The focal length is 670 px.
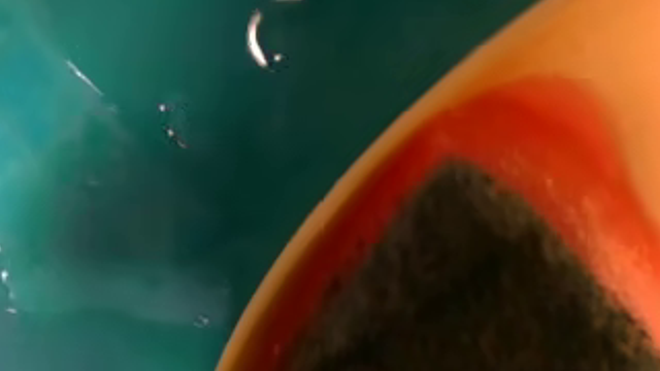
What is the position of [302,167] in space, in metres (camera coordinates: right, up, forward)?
(-0.004, 0.002, 0.094)

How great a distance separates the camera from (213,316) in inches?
3.91

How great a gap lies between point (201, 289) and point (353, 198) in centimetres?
2.7

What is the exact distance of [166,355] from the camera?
0.334 ft

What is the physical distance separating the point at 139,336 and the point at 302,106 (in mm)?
44

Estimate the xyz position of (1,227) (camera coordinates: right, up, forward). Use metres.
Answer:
(-0.048, -0.006, 0.097)

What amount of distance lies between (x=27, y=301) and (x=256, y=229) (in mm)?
38

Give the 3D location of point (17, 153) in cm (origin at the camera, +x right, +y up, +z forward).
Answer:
(-4.4, 0.4, 9.3)

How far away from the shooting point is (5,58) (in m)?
0.089

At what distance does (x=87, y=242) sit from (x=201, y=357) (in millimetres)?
24

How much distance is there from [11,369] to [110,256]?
0.027m

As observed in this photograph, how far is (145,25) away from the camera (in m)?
0.088

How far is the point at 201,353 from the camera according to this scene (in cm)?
10.1

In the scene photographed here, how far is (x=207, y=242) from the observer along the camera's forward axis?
9.7cm

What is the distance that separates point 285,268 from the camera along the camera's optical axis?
0.096m

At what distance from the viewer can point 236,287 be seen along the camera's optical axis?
0.098 metres

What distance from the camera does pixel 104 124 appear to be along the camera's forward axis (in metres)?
0.093
